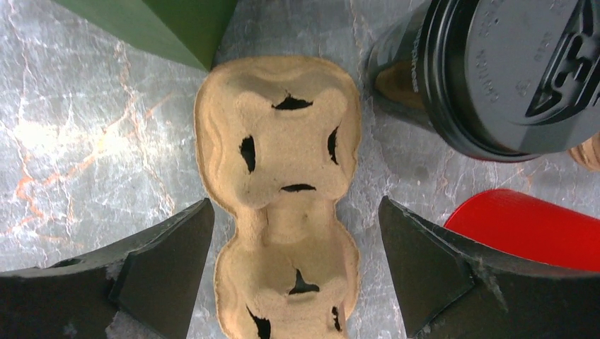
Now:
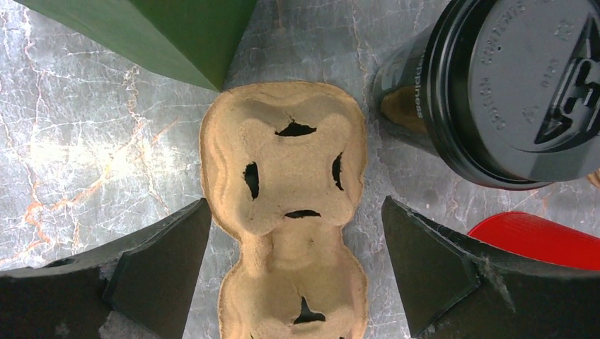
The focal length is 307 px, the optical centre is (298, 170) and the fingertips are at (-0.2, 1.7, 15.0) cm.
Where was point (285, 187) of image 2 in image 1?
[281, 161]
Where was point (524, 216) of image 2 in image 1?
[510, 193]
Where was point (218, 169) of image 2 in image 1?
[213, 144]
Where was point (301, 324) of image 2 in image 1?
[296, 295]
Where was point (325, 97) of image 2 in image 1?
[321, 73]
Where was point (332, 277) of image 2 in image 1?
[325, 250]
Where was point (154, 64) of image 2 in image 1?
[141, 39]
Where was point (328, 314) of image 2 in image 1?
[322, 285]
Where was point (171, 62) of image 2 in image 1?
[158, 37]
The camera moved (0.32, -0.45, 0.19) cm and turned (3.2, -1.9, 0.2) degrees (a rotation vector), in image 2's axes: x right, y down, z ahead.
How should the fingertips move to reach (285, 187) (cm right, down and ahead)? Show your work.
Same point in image 1: (281, 161)
Lens distortion: small
With the camera's turn undone = (281, 161) rotated by (-3.2, 1.9, -0.2) degrees = (291, 178)
Parallax in y = 178 - 187 = -9 px, too small to triangulate
Estimated depth ≈ 15.7 cm
Right of the camera = (x - centre x) · depth / focal length = (285 - 298) · 15.7 / 307 = -0.7 cm
Down from the camera = (y - centre y) · depth / focal length = (187 - 170) · 15.7 / 307 = 0.9 cm
From the fingertips = (right, down, depth) - fingertips = (-0.7, 0.9, 15.7) - (-0.2, 1.7, 15.0) = (-0.5, -0.8, 0.7) cm
Between the fingers? maybe
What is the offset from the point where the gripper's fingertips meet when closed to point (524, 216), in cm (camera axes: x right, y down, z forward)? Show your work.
Same point in image 1: (510, 193)
Lens distortion: small
With the camera's turn undone = (510, 193) rotated by (-3.2, 1.9, -0.2) degrees = (527, 210)
Parallax in y = 210 - 216 = -6 px, too small to triangulate
Estimated depth ≈ 23.5 cm
Right of the camera ≈ 17.5 cm
Down from the camera ≈ 3.6 cm
From the fingertips = (right, down, depth) - fingertips = (17.5, 3.6, 23.5) - (-0.2, 1.7, 15.0) = (17.7, 1.9, 8.5) cm
Between the fingers? no
